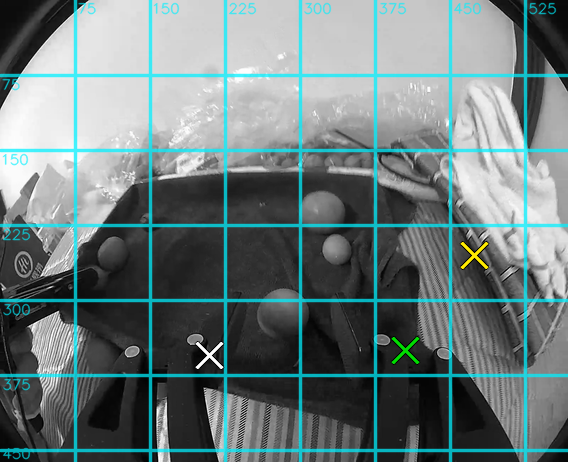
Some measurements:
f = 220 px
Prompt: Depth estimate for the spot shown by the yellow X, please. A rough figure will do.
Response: approximately 17 cm

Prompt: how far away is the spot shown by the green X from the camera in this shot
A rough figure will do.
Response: approximately 7 cm

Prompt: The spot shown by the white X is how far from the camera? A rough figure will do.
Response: approximately 7 cm

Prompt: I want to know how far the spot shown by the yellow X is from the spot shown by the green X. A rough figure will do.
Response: approximately 20 cm

